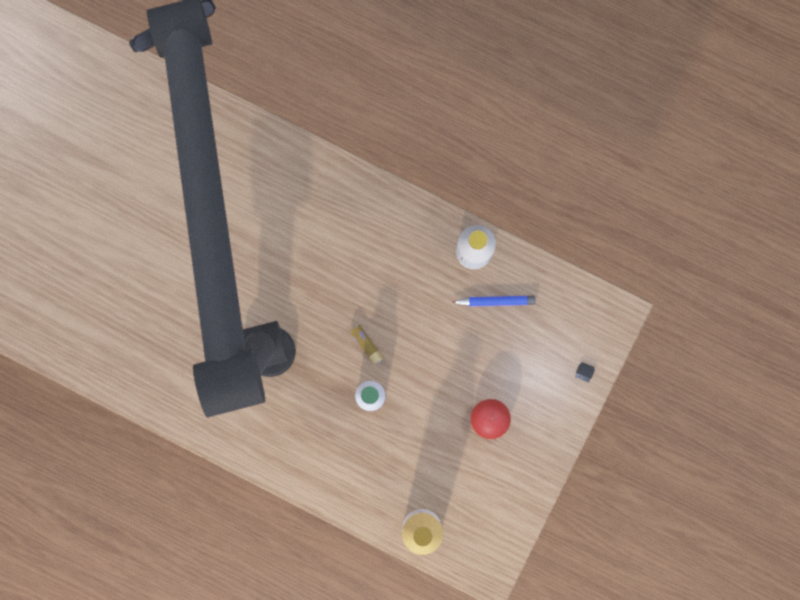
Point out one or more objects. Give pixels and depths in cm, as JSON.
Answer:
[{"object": "battery", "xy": [367, 344], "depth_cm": 239.2}]

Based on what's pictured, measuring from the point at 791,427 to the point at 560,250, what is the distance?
66.3cm

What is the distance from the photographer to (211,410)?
168.8cm

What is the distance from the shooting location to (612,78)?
3.31 meters

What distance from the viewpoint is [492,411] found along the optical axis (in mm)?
2341

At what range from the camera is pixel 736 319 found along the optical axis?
326.2 cm

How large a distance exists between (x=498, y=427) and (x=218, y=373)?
0.77 metres

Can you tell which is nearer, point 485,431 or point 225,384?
point 225,384

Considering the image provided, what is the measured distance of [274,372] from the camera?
2375mm

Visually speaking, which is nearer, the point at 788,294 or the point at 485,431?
the point at 485,431

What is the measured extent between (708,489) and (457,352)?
107.3 centimetres

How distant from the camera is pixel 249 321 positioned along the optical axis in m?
2.42

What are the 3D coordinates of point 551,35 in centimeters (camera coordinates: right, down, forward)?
(35.5, -61.9, 332.3)

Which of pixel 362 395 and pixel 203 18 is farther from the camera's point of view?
pixel 362 395

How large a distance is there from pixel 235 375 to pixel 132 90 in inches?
36.91

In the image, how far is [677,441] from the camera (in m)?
3.24

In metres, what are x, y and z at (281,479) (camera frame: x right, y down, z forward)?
(-0.200, 0.303, 2.394)

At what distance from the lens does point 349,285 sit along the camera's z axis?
242.2 cm
